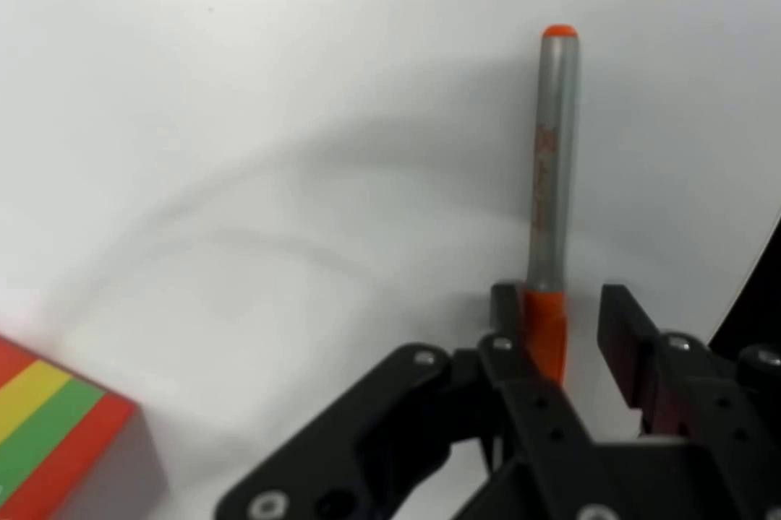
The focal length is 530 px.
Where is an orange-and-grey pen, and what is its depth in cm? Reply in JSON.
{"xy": [559, 69], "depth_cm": 14.7}
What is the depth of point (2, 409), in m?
0.14
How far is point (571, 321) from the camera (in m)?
0.18
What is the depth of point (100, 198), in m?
0.15
